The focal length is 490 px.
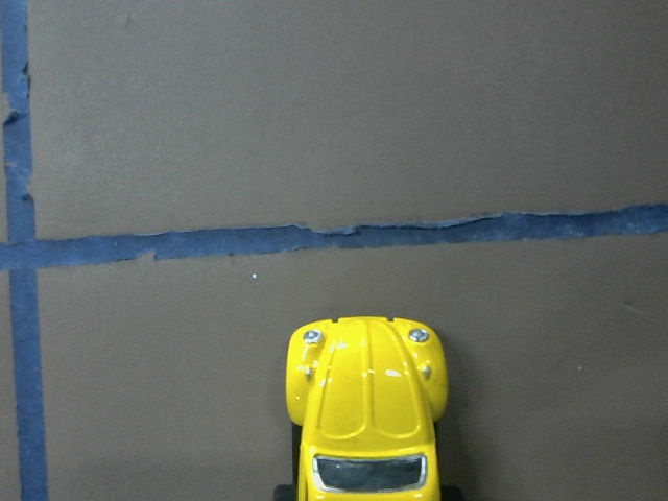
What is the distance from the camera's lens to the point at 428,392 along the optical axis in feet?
0.430

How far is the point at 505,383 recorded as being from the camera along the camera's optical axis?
15.8cm

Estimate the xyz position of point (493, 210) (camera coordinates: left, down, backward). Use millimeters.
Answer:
(-52, -14, -160)

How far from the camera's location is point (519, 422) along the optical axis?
0.518 ft

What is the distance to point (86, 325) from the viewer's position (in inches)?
6.54

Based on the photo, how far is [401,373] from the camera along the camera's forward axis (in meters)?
0.128

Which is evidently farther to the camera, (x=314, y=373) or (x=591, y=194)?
(x=591, y=194)

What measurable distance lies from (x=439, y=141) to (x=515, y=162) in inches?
1.01

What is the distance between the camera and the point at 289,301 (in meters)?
0.163

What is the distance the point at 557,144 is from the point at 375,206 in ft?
0.207

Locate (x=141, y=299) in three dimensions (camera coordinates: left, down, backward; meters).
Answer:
(0.066, 0.016, -0.165)

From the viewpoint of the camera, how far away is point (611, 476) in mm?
156

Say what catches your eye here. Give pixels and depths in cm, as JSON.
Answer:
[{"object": "car", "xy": [367, 397], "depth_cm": 12.4}]

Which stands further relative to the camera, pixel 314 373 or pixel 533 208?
pixel 533 208

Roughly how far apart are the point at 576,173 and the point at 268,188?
10.2 cm

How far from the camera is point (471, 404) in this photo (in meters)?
0.159

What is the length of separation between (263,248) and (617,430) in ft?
0.425
